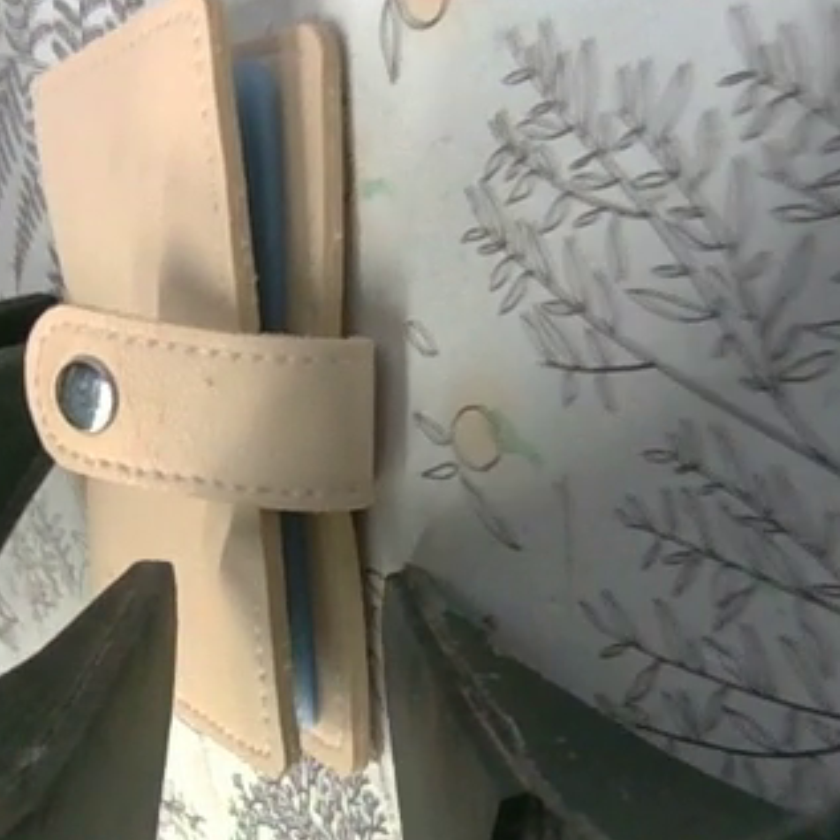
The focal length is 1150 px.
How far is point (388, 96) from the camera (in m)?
0.140
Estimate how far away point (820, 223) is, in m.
0.095
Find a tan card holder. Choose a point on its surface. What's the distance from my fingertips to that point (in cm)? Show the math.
Where the fingertips would meet: pixel (280, 586), depth ≈ 14.9 cm
Tan card holder: pixel (208, 417), depth ≈ 14.4 cm
Ahead = object depth - fingertip depth = 14.4 - 14.9 = -0.5 cm
Right of the fingertips ≈ -0.9 cm
Down from the fingertips ≈ -2.2 cm
Straight-line distance = √(ahead² + right² + down²) = √((-0.5)² + (-0.9)² + (-2.2)²) = 2.4 cm
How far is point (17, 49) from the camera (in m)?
0.239
